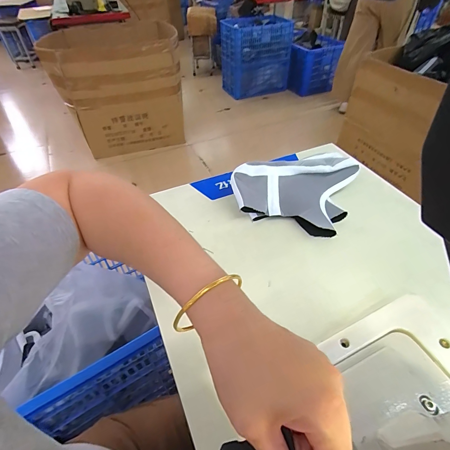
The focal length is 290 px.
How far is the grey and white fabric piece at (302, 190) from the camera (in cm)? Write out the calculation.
Edge pixels: (231, 175), (357, 175)
Actual size ≈ 25.1 cm
Size in pixels = 357 - 231 = 126 px
Distance from the camera = focal length * actual size / size in pixels = 290 * 25.1 / 126 = 57.8 cm
